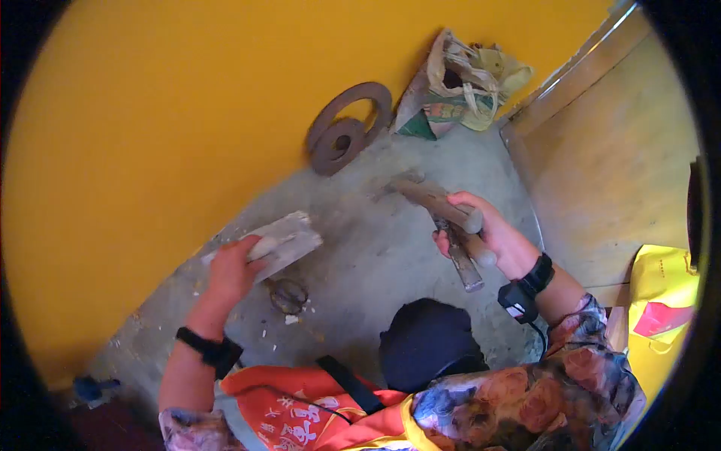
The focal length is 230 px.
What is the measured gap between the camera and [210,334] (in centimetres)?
22.7

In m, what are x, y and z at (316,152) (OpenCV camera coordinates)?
(-0.091, -0.149, 0.537)

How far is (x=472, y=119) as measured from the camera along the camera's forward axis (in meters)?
0.73

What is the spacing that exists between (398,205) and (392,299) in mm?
277

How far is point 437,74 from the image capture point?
0.42m

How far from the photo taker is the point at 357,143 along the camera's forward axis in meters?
0.64

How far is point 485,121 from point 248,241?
86.5 centimetres

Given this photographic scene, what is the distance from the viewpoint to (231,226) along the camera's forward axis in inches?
22.97

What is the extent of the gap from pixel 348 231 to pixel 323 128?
0.29 metres

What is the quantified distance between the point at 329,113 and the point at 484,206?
36.7cm

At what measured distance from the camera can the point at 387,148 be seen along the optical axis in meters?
0.71

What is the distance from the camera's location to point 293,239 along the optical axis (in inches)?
17.01

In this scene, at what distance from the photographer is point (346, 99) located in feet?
1.56

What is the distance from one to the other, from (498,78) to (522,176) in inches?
16.68

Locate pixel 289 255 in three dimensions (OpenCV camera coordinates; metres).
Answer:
(-0.124, 0.077, 0.424)

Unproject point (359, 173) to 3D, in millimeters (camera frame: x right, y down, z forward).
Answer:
(14, -124, 686)

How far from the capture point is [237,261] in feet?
1.00
